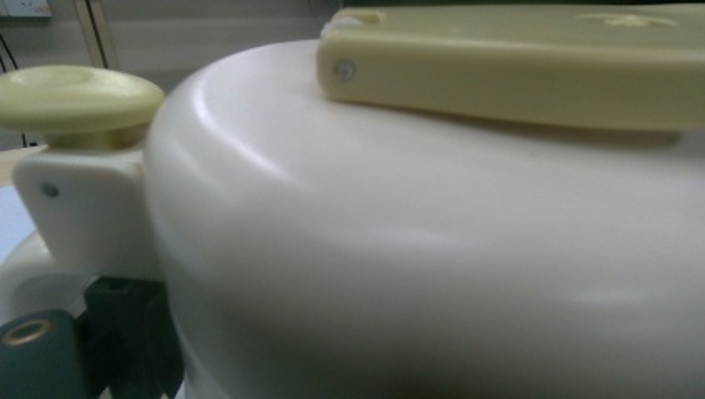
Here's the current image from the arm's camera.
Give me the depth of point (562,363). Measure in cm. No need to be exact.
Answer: approximately 4cm
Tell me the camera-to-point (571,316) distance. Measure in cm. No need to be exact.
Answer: approximately 4cm
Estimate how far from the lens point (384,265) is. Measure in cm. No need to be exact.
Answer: approximately 4cm
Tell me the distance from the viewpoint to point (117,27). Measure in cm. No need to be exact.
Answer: approximately 110cm
